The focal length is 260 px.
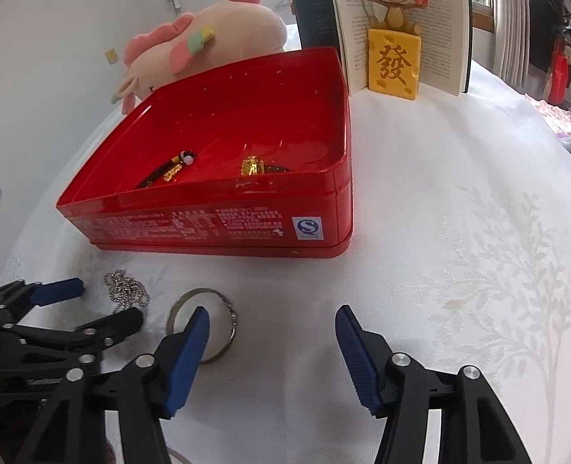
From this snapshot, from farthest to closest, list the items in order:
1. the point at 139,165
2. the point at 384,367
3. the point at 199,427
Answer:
the point at 139,165
the point at 199,427
the point at 384,367

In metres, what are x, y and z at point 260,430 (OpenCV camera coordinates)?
(-0.012, 0.103, 0.103)

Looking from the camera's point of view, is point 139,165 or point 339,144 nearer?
point 339,144

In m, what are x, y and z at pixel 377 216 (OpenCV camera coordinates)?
(0.064, -0.011, 0.168)

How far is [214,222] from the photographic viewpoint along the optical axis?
0.473 ft

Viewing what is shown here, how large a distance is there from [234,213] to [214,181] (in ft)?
0.076

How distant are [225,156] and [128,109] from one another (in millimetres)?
280

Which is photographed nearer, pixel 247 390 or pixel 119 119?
pixel 247 390

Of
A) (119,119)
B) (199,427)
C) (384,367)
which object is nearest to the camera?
(384,367)

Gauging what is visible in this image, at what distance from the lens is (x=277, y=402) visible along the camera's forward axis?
111 mm

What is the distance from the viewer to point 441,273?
133 mm

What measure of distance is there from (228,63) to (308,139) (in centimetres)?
22.4

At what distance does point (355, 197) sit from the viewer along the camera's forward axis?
18.2cm

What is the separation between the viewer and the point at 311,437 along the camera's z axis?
0.317ft

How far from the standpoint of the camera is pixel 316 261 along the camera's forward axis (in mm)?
157

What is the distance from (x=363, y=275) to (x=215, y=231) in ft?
0.306

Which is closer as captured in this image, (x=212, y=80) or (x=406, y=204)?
(x=406, y=204)

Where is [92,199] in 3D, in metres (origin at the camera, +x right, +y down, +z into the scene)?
(-0.137, -0.025, 0.143)

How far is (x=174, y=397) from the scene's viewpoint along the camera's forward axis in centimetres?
5.9

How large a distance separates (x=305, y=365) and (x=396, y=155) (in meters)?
0.180

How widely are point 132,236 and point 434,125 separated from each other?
30.6 centimetres

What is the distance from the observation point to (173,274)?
6.85 inches

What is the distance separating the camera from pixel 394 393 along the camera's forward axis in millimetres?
60
